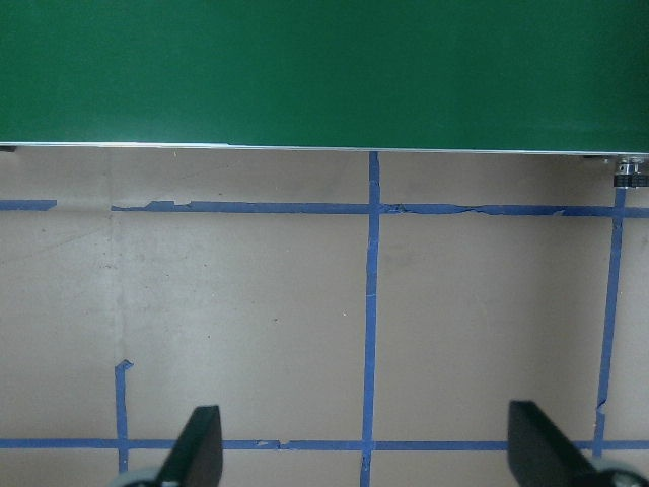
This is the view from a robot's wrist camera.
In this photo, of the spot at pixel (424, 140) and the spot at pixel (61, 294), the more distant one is the spot at pixel (61, 294).
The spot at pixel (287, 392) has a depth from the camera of 47.2 cm.
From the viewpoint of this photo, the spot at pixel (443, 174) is 45.0 cm away.
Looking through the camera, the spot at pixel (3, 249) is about 45.1 cm away.
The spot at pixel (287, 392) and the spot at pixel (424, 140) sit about 27.8 cm from each other.
